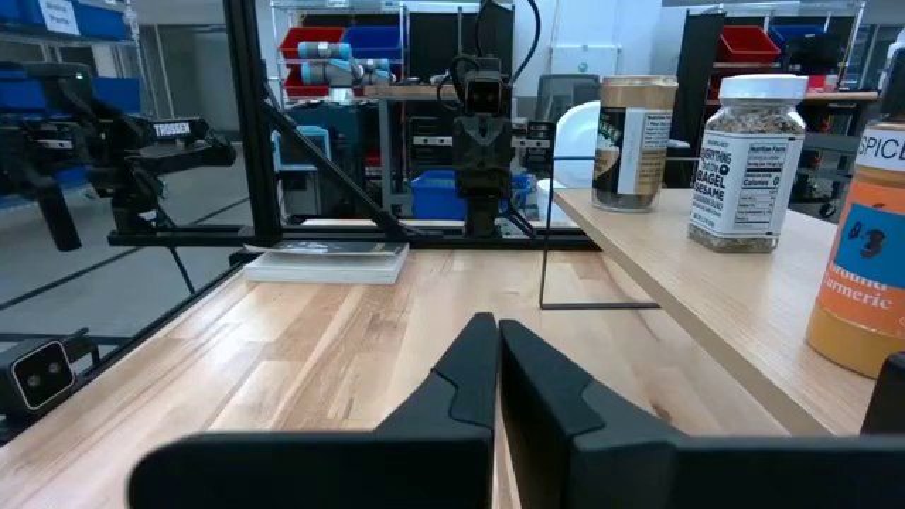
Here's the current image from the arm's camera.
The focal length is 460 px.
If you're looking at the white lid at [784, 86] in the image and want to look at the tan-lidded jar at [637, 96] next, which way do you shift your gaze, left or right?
left

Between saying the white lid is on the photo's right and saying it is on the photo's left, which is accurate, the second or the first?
the first

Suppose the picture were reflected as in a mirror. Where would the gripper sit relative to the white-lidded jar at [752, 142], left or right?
right

